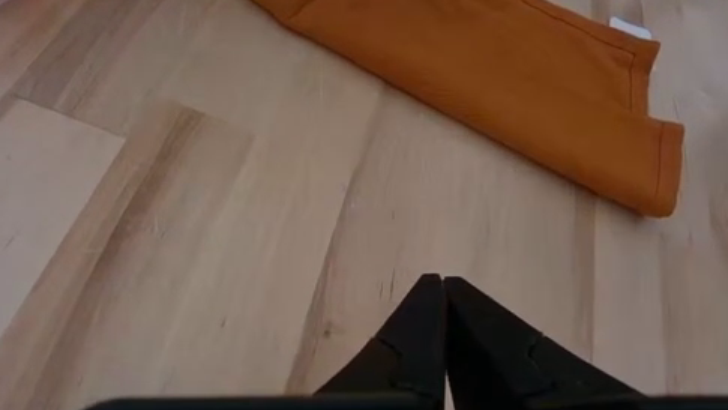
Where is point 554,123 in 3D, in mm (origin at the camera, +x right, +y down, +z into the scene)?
(111, -47, 276)

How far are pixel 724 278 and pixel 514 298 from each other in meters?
0.160

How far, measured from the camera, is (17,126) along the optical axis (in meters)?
0.195

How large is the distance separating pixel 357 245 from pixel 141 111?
0.354 feet

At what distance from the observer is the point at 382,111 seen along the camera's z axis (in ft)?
0.835

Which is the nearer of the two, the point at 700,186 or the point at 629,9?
the point at 700,186

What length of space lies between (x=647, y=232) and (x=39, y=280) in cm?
30.1

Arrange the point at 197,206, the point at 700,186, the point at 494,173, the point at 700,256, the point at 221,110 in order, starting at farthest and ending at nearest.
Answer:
the point at 700,186
the point at 700,256
the point at 494,173
the point at 221,110
the point at 197,206

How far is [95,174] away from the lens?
196mm

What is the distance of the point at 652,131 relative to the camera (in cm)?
29.1

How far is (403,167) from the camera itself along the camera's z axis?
243mm

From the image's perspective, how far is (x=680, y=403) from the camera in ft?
0.109

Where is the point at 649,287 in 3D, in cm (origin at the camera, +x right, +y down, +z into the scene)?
(16.1, 4.7, 26.1)

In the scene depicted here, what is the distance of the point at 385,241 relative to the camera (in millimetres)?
223

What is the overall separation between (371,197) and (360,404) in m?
0.196

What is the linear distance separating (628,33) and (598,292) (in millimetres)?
198

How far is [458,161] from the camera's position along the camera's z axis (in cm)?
25.6

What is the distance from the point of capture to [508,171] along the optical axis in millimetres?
264

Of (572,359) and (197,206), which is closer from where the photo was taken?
(572,359)

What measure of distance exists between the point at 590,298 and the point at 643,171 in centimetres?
8.6

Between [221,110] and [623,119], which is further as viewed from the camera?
[623,119]

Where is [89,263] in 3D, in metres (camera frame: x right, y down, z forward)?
(-0.099, 0.021, 0.182)

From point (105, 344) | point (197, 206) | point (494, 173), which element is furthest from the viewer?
point (494, 173)
